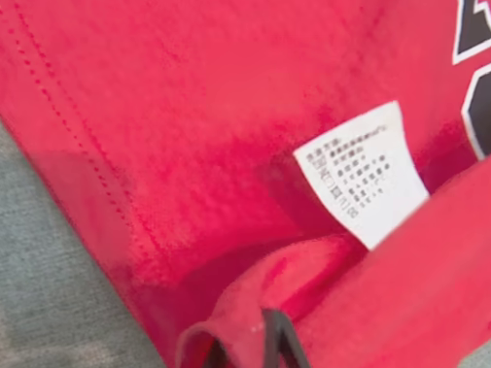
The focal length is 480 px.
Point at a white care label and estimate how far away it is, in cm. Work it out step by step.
Location: (362, 170)
Opposite edges: (343, 124), (397, 226)
Span in the image = √((397 - 343)² + (226 - 124)²) = 115 px
Real span ≈ 3.2 cm
Distance from the camera = focal length × real span / span in the image = 480 × 3.2 / 115 = 13.4 cm
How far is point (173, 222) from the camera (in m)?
0.136
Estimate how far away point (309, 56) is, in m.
0.149
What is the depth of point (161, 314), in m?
0.136
